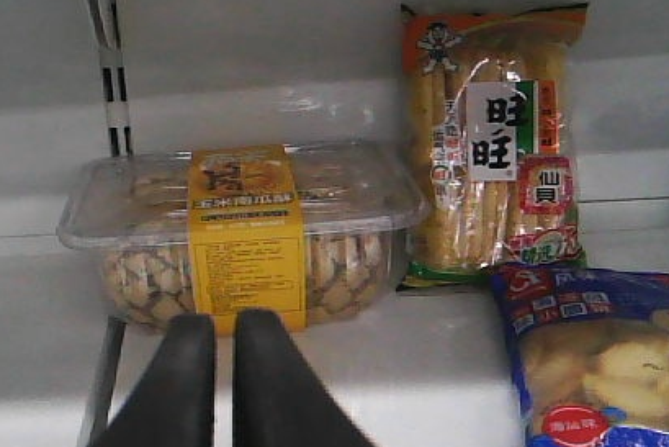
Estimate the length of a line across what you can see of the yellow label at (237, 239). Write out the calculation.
Real size ~ 7.1 cm
Edges: (190, 243), (304, 235)
Apparent size = sqrt((304 - 190)**2 + (243 - 235)**2) = 114 px
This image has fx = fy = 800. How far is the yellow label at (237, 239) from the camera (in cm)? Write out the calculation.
Distance = focal length * real size / apparent size = 800 * 7.1 / 114 = 49.8 cm
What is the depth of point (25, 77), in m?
0.630
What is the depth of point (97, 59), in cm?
62.3
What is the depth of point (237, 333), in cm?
10.9
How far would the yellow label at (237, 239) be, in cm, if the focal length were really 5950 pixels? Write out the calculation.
Distance = focal length * real size / apparent size = 5950 * 7.1 / 114 = 370.6 cm
